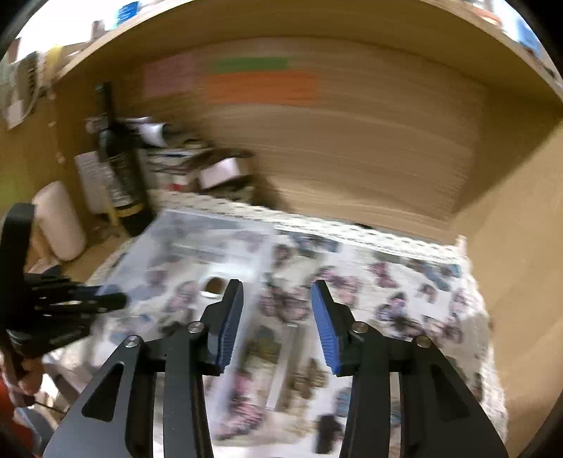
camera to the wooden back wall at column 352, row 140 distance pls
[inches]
13.0 inches.
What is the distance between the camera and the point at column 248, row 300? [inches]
10.2 inches.
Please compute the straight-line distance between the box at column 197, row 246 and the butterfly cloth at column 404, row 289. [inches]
12.4 inches.
